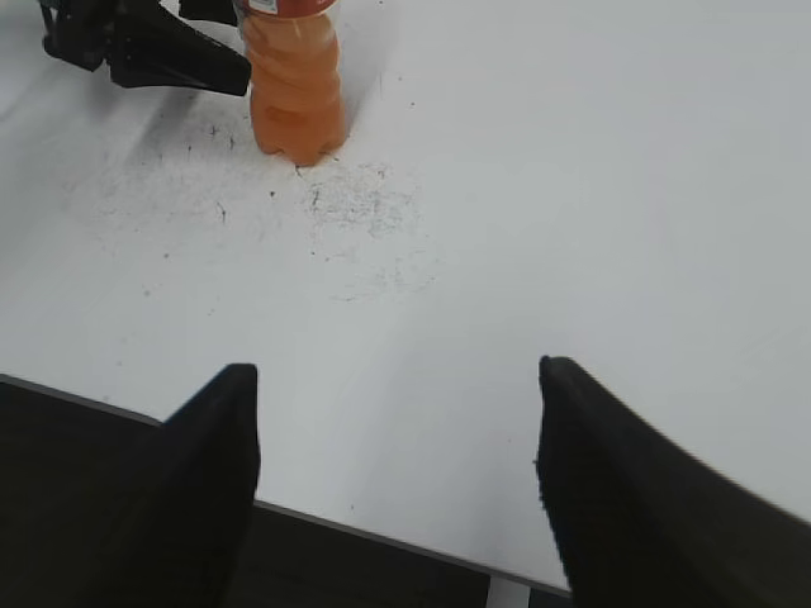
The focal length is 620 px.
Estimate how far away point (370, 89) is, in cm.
47.1
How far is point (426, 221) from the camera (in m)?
0.409
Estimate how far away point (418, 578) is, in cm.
92.4
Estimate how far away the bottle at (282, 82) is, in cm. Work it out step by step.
Real size ≈ 5.2 cm
Edge pixels: (251, 85), (340, 79)
Size in the image = √((340 - 251)² + (85 - 79)²) = 89 px
Distance from the camera = focal length × real size / size in the image = 620 × 5.2 / 89 = 36.2 cm
